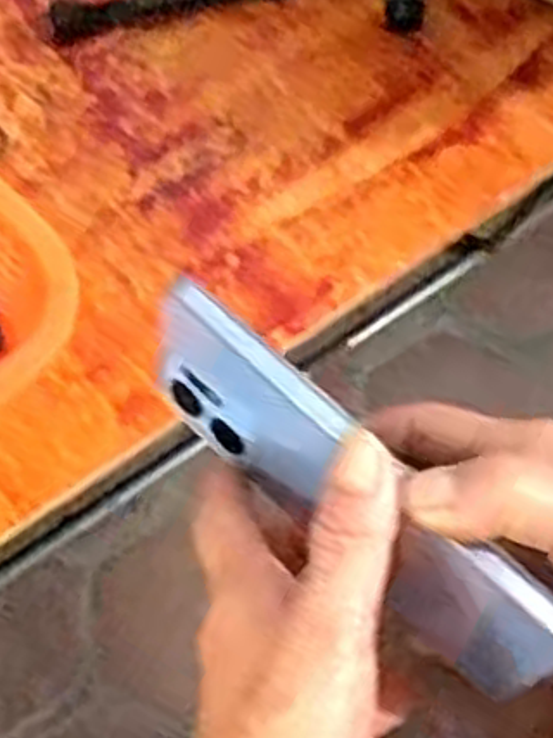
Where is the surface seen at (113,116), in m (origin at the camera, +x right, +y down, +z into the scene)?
(-0.093, -0.143, 0.633)

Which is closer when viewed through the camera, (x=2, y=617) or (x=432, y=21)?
(x=432, y=21)

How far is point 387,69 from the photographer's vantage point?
0.665 metres

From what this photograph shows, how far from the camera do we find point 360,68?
2.178ft

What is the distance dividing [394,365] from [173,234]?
0.727 m

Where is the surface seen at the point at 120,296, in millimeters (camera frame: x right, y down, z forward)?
(-85, -39, 599)

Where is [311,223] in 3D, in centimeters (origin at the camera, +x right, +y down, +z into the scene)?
(2.0, -8.1, 62.9)

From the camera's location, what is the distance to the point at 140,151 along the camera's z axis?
62.9 cm

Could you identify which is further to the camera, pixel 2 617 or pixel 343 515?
pixel 2 617

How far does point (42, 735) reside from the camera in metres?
1.146

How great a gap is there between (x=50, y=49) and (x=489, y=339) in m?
0.822

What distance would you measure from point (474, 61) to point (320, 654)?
47.3 cm

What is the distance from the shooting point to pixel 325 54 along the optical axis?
661 millimetres

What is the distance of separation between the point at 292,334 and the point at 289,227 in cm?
6.3

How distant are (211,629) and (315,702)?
47 millimetres

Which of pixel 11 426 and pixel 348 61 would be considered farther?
pixel 348 61

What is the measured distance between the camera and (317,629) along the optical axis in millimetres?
301

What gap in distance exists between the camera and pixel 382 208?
63.6 centimetres

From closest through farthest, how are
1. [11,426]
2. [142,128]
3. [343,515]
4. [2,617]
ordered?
1. [343,515]
2. [11,426]
3. [142,128]
4. [2,617]

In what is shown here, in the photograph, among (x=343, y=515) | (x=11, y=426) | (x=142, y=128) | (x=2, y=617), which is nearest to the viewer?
(x=343, y=515)

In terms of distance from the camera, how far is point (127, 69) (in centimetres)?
64.1

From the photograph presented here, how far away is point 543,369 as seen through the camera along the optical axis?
136.2cm

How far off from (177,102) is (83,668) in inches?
28.23
